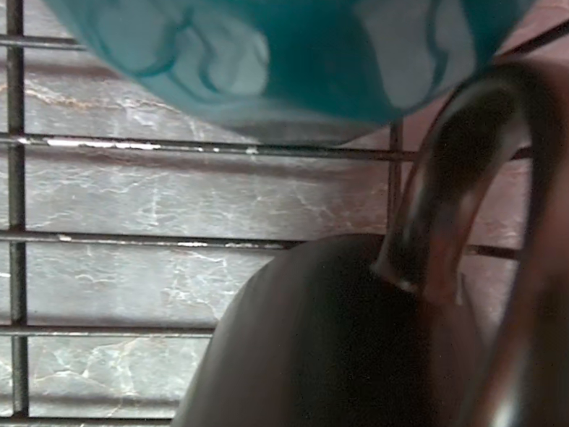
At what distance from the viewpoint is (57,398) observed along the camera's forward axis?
175 millimetres

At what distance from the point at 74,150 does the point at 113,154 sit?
0.50 inches

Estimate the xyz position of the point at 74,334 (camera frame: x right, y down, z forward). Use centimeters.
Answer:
(-6.9, 3.8, 17.3)

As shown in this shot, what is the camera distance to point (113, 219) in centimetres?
17.2

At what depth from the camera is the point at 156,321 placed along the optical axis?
17.2cm

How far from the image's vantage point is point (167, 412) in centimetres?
17.2

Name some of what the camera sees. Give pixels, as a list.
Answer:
- black mug [304, 420]

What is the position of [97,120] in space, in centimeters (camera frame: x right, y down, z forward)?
(-6.0, -2.8, 17.3)

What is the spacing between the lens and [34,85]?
0.174m

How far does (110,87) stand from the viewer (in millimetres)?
172

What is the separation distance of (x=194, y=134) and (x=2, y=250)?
0.239 ft

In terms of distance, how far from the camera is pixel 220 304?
0.558ft

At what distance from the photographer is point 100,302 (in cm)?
17.3
